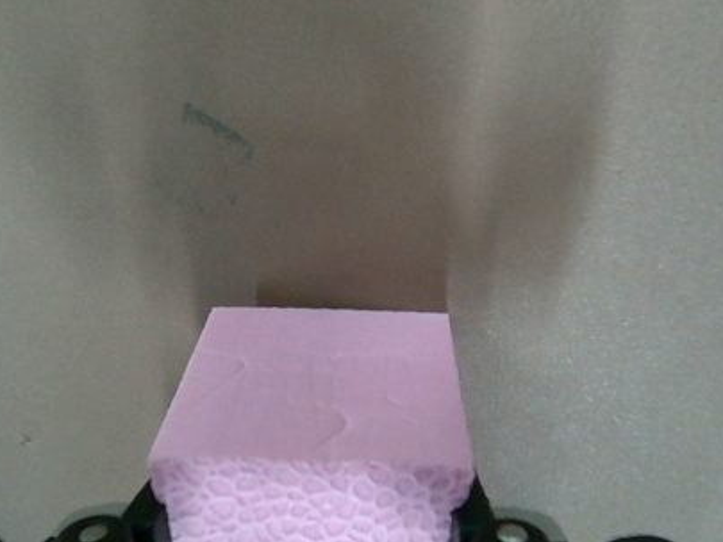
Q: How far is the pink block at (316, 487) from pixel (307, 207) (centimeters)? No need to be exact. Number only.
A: 7
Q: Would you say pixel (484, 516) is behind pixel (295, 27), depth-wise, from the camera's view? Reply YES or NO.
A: NO
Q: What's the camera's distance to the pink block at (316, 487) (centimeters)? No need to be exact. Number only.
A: 12
